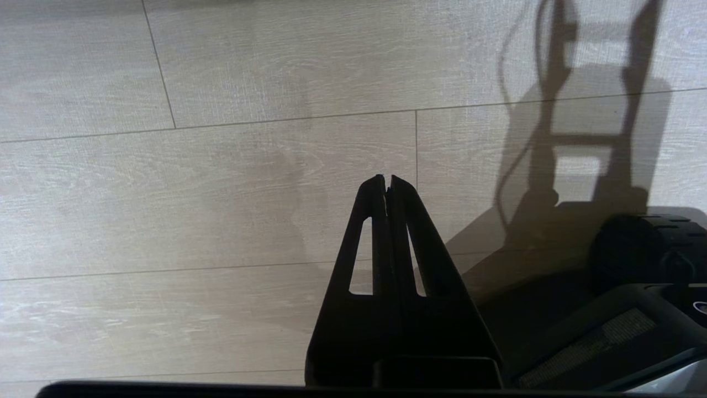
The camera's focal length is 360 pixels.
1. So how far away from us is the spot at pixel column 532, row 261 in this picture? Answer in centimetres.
Estimated at 48.7 centimetres.
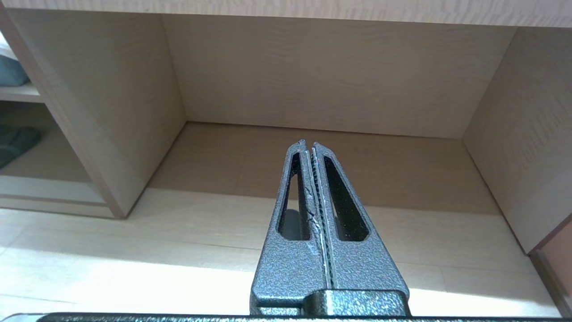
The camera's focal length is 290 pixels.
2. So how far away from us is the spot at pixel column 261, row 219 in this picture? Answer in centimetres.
Estimated at 88.6 centimetres.
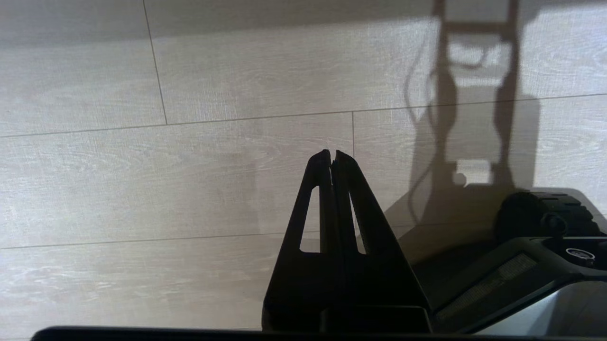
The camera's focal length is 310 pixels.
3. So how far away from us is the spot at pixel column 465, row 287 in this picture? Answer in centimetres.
Estimated at 33.3 centimetres.
